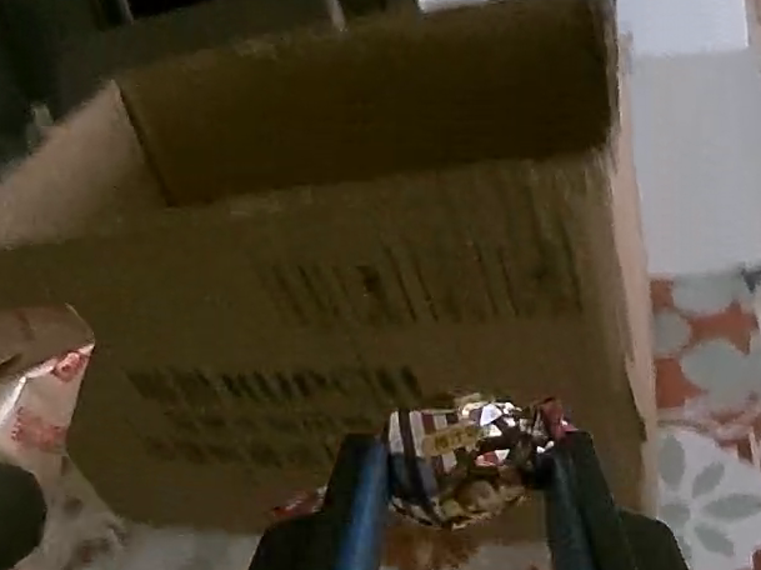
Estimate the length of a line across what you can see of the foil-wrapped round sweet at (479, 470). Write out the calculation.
Physical span ≈ 2.0 cm
Edges: (475, 395), (483, 518)
Span in the image = √((483 − 475)² + (518 − 395)²) = 123 px
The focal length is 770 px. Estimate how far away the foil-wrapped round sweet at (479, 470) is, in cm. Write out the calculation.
Depth = focal length × physical span ÷ span in the image = 770 × 2.0 ÷ 123 = 12.5 cm
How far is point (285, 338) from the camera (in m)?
0.211
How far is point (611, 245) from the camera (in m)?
0.180
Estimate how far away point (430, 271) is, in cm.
18.9
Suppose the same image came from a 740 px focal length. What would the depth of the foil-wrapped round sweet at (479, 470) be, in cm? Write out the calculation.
Depth = focal length × physical span ÷ span in the image = 740 × 2.0 ÷ 123 = 12.0 cm
